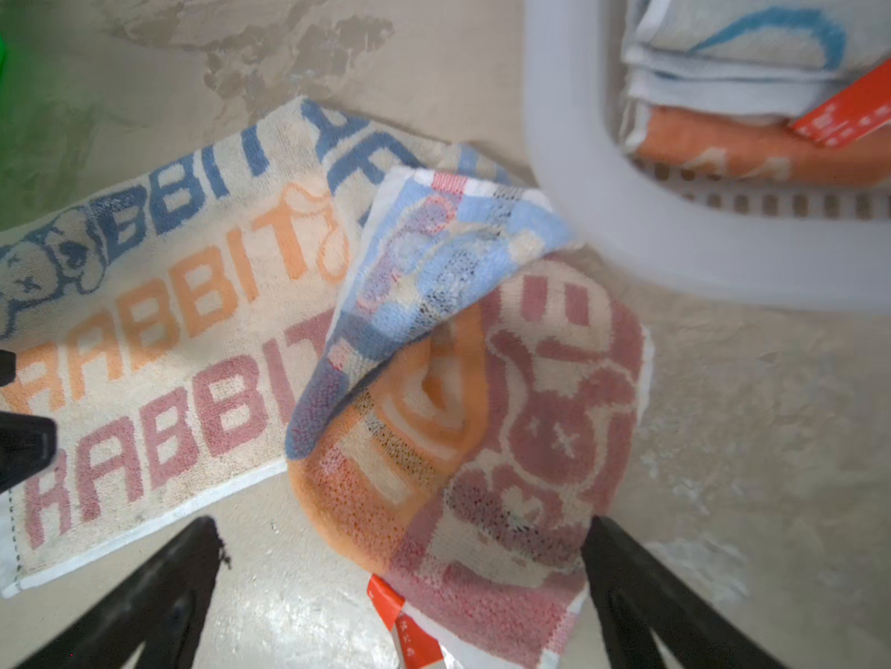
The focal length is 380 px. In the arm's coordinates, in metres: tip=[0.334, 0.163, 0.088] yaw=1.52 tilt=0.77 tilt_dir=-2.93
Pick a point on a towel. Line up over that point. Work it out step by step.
Towel: at (473, 398)
Going straight down, the gripper lands at: (429, 511)
Gap right in the image ~ 0.018 m
Gap up in the image ~ 0.039 m
Image right, in the arm's axes = (cos(yaw), sin(yaw)) = (cos(1.52), sin(1.52)) = (0.051, 0.999)
Image up, in the arm's axes = (-sin(yaw), cos(yaw)) = (-0.999, 0.051)
Move = gap right * image right + gap up * image up = 0.018 * (0.051, 0.999) + 0.039 * (-0.999, 0.051) = (-0.038, 0.020) m
Target = tip + move = (0.334, 0.163) + (-0.038, 0.020) = (0.296, 0.183) m
Distance to move = sqrt((-0.038)**2 + 0.020**2) = 0.043 m
Already lined up (within 0.02 m)? 0.043 >= 0.02, so no
